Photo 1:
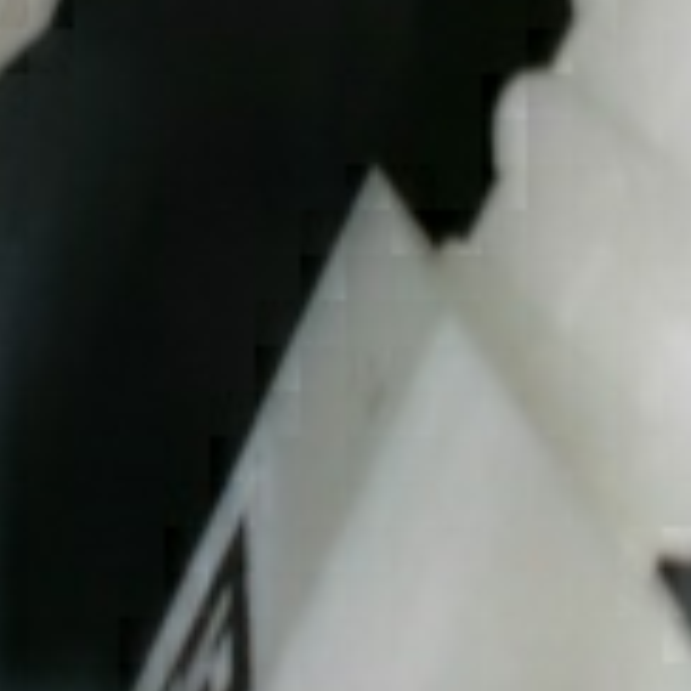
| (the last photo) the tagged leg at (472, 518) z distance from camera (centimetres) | 6.0 |
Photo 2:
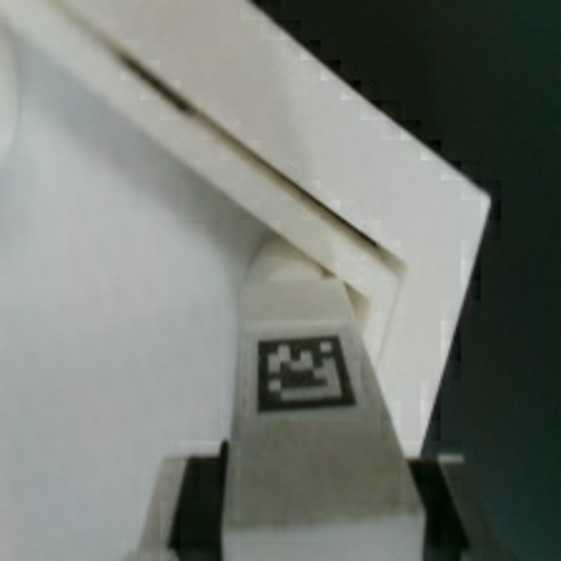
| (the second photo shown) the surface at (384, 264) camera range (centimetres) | 12.5 |
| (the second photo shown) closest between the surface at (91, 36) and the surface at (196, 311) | surface at (91, 36) |
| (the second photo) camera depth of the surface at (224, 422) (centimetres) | 15.6 |
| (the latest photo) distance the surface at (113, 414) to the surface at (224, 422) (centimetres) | 4.2 |
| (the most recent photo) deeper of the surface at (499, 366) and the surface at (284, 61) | surface at (499, 366) |
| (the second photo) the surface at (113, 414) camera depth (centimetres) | 15.2 |
